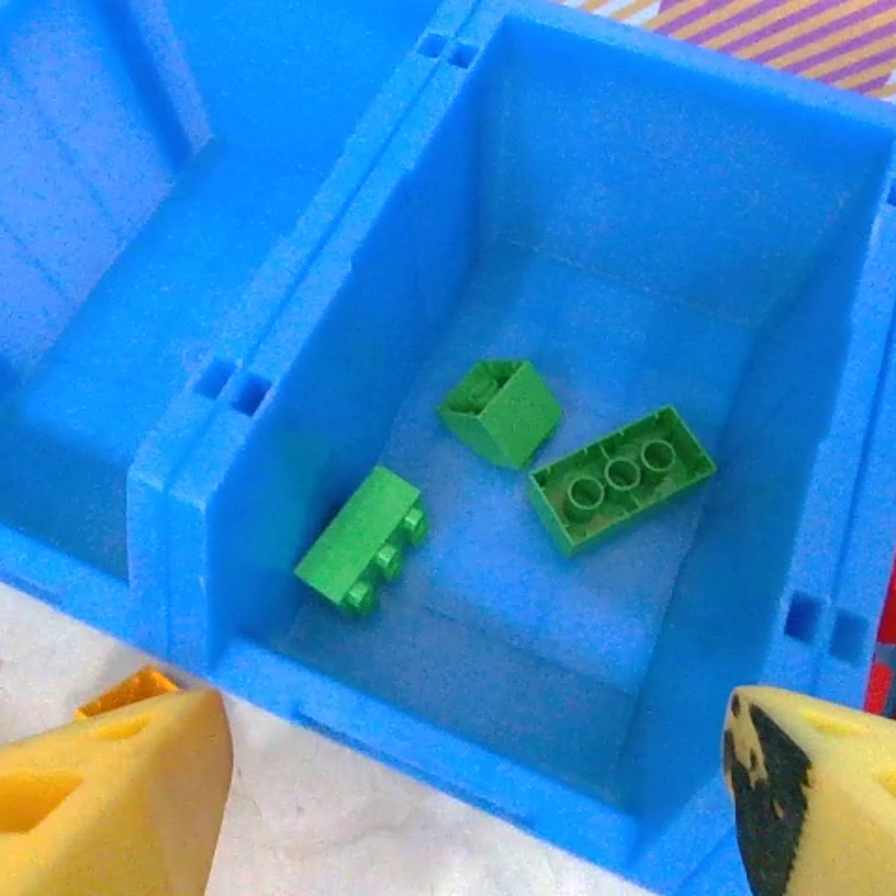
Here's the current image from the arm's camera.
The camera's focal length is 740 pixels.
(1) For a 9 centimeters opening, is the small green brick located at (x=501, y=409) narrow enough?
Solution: Yes
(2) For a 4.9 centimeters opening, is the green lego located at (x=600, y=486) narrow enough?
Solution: Yes
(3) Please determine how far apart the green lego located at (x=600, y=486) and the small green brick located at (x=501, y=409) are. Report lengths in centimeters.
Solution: 4.6 centimeters
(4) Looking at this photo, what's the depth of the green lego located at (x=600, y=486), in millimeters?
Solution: 270 millimeters
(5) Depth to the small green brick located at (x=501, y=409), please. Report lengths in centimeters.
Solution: 27.5 centimeters
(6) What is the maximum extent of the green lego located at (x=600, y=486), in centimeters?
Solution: 6.7 centimeters
